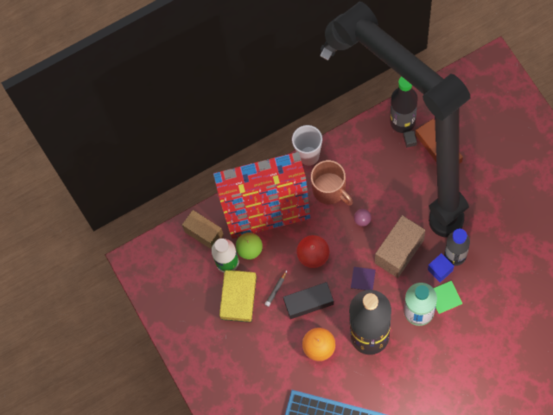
* **d(the bottle at <225, 255>, the ball at <362, 217>):** 33 cm
* **the ball at <362, 217> depth value:** 310 cm
* **range to the bottle at <225, 255>:** 301 cm
* **depth to the tile at <447, 297>:** 306 cm
* **3D dist the surface at <436, 98> to the surface at <383, 14>:** 112 cm
* **larger camera distance the block at <441, 268> or the surface at <474, 22>:** the surface at <474, 22>
